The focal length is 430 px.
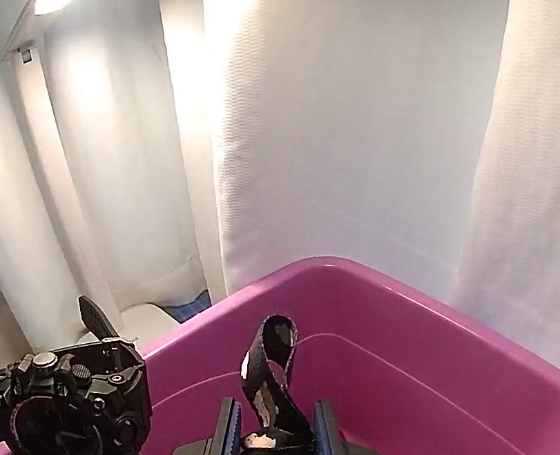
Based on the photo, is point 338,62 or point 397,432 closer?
point 338,62

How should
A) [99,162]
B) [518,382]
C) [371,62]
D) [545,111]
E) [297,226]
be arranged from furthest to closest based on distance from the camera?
[99,162], [297,226], [371,62], [518,382], [545,111]

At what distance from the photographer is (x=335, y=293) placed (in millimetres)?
330

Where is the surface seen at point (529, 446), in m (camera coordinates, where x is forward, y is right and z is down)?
(0.213, 0.164, 0.132)

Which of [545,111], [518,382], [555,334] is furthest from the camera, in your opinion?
[518,382]

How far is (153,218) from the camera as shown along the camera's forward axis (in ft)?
1.720

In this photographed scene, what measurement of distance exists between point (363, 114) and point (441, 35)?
78 millimetres

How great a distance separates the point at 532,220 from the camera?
0.192 m

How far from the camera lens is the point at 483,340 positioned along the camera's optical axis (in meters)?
0.243

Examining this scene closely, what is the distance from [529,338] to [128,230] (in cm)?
44.9

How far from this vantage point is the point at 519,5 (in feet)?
0.489

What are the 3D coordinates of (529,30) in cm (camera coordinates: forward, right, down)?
(14.9, 10.6, -9.2)

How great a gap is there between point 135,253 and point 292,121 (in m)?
0.341

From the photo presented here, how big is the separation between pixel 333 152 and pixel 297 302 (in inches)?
4.81

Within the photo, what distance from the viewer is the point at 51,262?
1.526ft

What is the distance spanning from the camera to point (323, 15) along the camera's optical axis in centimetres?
23.9

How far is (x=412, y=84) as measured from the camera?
262 mm

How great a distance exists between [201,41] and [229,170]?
14.4 centimetres

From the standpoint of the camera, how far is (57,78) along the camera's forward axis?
0.387 m

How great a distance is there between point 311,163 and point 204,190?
18.3 cm

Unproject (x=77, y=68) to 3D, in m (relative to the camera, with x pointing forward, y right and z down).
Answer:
(0.393, -0.208, -0.178)

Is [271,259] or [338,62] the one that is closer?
[338,62]
